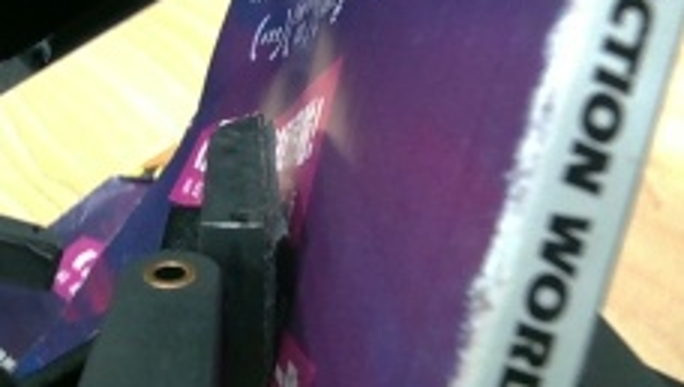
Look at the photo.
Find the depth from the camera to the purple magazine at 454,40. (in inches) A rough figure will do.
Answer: 2 in
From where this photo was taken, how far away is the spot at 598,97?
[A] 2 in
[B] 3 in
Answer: [A] 2 in
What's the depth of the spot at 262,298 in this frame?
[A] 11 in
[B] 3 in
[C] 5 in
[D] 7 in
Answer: [B] 3 in
